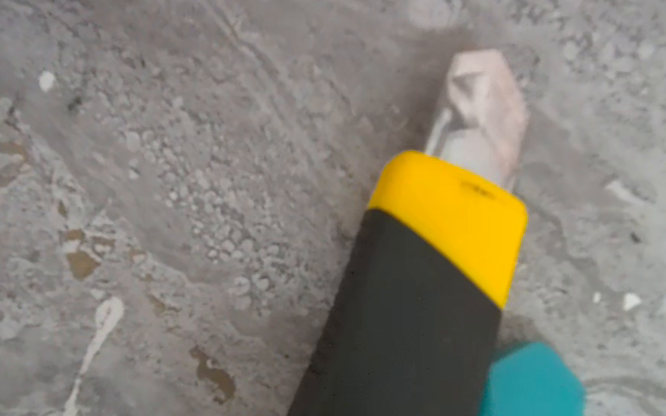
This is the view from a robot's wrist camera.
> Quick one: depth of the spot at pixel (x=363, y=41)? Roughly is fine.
110 mm
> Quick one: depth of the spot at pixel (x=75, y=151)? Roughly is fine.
98 mm
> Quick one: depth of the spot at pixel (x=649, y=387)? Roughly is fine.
111 mm
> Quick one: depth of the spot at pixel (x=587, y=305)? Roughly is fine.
111 mm
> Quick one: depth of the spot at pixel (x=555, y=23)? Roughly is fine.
117 mm
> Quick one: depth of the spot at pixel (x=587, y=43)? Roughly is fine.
117 mm
